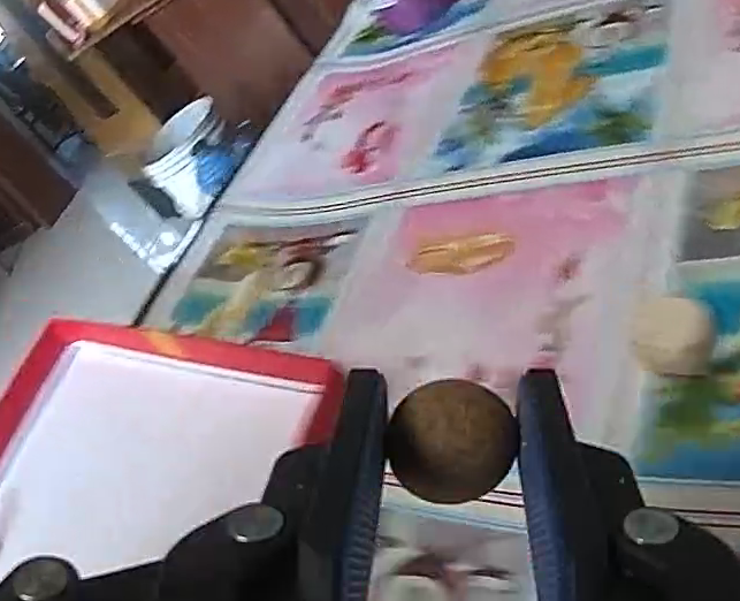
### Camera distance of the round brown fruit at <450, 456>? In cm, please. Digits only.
11.5

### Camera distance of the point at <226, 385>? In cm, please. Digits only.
33.5

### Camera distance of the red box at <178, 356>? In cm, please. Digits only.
35.1

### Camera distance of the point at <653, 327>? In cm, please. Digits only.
21.0

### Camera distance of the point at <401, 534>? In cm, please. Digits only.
23.6

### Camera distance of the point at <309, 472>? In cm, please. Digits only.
9.8

